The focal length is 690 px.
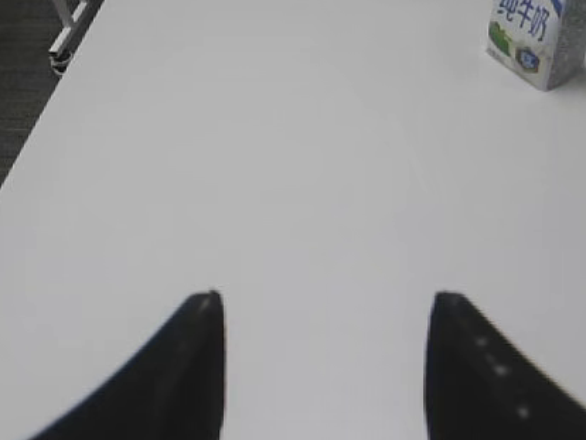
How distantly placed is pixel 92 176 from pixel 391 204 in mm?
201

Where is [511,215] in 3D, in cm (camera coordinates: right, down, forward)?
(13.1, -0.3, 41.8)

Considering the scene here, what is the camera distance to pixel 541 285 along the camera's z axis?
0.386 meters

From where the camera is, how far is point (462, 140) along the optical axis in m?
0.461

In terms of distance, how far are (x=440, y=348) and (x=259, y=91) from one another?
424 millimetres

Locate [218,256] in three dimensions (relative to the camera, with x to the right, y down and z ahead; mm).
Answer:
(-44, 22, 420)

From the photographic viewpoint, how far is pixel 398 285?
15.56 inches

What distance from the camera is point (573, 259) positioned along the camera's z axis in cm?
39.5

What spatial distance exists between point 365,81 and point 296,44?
73mm

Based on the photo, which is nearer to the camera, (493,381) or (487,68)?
(493,381)

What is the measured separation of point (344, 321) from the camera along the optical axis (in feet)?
1.259

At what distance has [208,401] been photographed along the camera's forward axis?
0.107 meters

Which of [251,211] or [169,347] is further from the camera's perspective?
[251,211]

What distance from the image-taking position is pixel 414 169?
44.9cm

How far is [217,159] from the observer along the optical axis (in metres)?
0.472

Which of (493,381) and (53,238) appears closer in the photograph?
(493,381)

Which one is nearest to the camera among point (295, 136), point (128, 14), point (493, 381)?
point (493, 381)

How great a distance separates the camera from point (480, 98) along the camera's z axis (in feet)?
1.595

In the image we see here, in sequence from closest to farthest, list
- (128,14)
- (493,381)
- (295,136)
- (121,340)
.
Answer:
(493,381) < (121,340) < (295,136) < (128,14)

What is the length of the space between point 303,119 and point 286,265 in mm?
126

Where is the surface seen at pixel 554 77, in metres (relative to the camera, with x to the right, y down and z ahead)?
(0.181, -0.099, 0.475)

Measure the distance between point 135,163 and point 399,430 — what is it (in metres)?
0.249

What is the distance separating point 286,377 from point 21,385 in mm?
139
